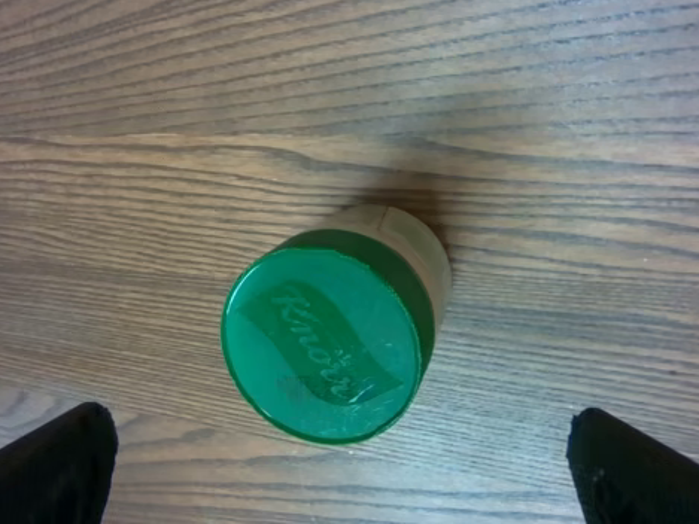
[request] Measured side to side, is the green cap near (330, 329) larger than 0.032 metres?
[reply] Yes
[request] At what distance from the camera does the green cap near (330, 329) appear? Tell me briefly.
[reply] The green cap near (330, 329) sits 14.3 centimetres from the camera.
